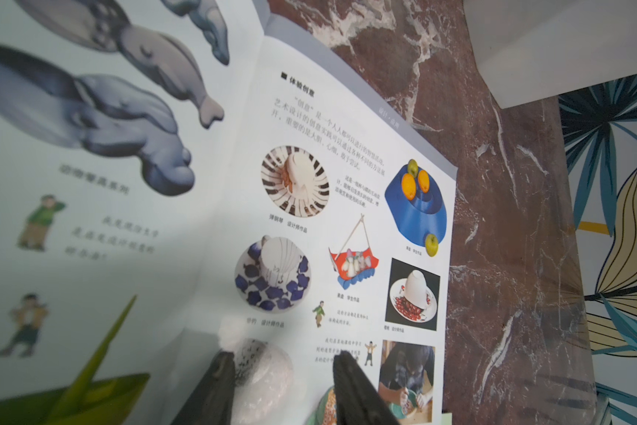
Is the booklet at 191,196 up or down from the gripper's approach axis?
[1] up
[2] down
[1] up
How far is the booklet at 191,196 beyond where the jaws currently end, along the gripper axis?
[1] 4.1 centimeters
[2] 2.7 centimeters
[2] 2.7 centimeters
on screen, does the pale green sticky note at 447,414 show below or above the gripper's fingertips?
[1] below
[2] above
[1] below
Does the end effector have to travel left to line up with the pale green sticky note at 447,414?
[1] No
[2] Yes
[1] No
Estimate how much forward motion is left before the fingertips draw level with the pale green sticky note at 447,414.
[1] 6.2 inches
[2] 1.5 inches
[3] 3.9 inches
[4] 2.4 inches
[2] 1.5 inches
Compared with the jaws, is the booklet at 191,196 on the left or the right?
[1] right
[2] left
[2] left
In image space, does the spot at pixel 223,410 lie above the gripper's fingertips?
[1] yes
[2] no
[2] no
